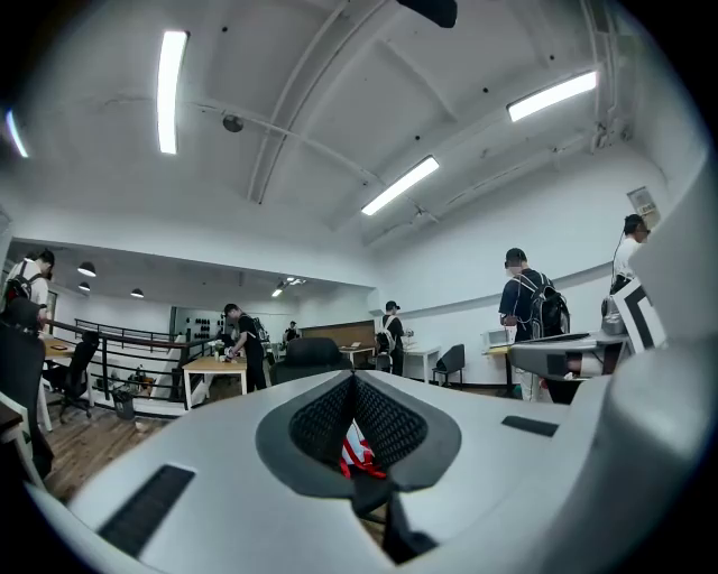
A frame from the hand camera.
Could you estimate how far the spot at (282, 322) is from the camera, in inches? 217.8
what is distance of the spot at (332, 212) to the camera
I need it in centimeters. 316.4
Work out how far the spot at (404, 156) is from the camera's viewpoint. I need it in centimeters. 202.4
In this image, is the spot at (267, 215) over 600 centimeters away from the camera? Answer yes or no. No
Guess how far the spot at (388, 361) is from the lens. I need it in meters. 2.317
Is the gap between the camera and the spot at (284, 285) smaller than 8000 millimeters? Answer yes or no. Yes
